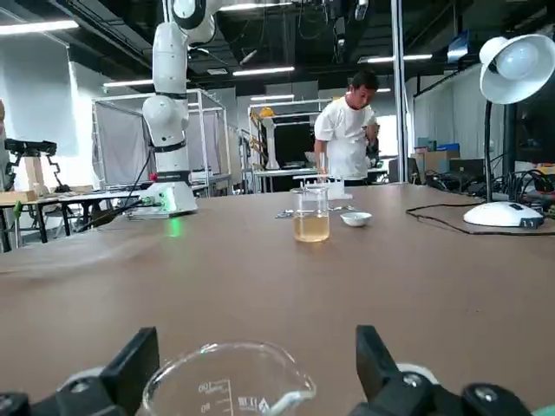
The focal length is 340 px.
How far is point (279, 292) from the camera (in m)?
0.408
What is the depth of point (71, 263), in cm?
61.2
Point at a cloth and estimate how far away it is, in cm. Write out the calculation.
Location: (340, 126)
Opposite edges: (315, 134), (366, 142)
Size in pixels = sqrt((366 - 315)^2 + (142 - 134)^2) = 52 px
Real size: about 35.8 cm
Distance from the camera = focal length * real size / size in pixels = 340 * 35.8 / 52 = 234.1 cm
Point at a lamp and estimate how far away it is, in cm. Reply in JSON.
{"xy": [519, 64], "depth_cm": 57.4}
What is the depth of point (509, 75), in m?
0.591
